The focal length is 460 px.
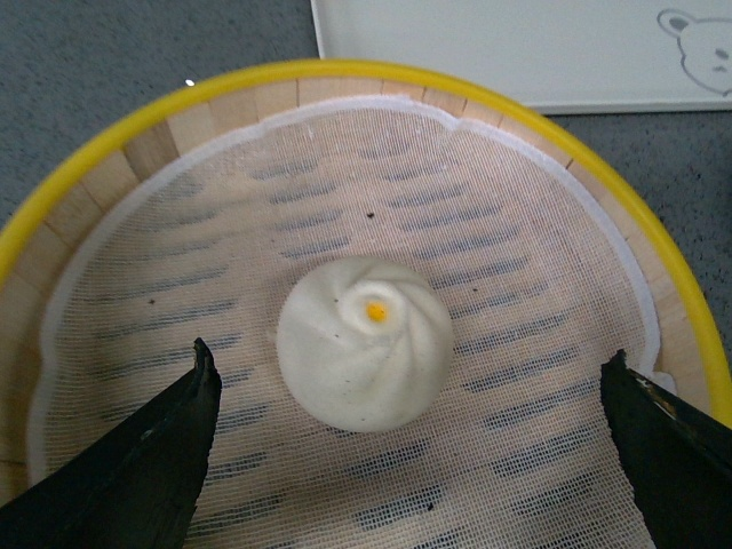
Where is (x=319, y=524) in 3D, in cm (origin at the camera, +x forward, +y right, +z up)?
(13.5, -1.4, -7.2)

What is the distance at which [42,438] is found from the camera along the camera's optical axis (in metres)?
0.126

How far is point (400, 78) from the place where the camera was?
181 millimetres

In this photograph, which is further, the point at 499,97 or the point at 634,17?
the point at 634,17

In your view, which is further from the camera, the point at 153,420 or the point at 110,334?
the point at 110,334

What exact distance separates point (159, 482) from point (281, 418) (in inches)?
2.91

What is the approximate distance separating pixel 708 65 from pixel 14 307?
420mm

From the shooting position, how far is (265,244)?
0.581 ft

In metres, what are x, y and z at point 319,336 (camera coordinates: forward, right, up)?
(0.131, -0.013, -0.016)

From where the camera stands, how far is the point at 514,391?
0.529 feet

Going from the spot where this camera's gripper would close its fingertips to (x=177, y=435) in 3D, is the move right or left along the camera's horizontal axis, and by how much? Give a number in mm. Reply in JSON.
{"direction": "left", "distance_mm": 42}

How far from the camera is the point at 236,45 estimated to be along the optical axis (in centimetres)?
26.9

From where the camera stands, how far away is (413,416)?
0.444ft

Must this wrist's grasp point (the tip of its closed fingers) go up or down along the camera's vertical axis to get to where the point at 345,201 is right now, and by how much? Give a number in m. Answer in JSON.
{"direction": "up", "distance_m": 0.055}

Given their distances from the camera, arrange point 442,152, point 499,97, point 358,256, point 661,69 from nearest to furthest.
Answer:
point 358,256 → point 499,97 → point 442,152 → point 661,69

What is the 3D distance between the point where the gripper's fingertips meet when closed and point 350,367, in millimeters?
28

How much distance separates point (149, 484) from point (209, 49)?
263mm

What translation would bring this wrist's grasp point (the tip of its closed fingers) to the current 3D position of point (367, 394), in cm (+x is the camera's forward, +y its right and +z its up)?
(2.5, -0.8, -1.0)

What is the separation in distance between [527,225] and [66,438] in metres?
0.181

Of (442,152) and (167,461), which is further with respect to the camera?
(442,152)

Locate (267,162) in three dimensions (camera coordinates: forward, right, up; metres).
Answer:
(0.190, -0.041, 0.049)

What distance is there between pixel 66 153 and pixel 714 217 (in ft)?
1.114

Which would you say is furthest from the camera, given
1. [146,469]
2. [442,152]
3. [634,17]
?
[634,17]

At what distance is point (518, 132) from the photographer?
18.3 centimetres

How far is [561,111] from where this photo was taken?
0.267 meters

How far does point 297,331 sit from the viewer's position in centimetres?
13.5

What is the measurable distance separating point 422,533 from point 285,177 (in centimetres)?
14.0
